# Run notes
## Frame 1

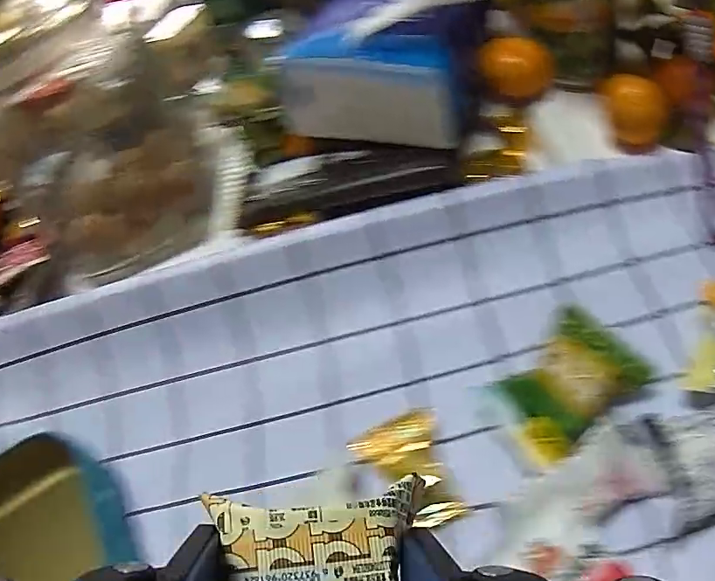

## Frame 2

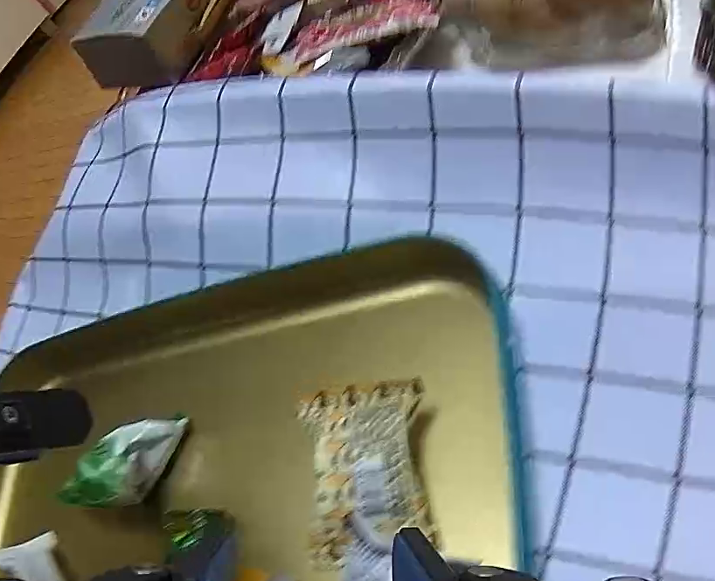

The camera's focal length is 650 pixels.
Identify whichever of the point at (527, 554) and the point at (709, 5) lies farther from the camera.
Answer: The point at (709, 5).
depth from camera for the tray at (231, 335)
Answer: 32.8 cm.
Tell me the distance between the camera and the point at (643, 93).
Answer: 24.9 cm.
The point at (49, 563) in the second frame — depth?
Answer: 28.3 cm.
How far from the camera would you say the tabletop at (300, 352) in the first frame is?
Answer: 33.0 cm.
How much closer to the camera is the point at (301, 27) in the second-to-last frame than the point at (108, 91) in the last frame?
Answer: 90.7 cm.
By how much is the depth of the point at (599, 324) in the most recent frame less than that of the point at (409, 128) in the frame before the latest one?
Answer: 11.8 cm.
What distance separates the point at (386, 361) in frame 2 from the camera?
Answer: 28.2 cm.
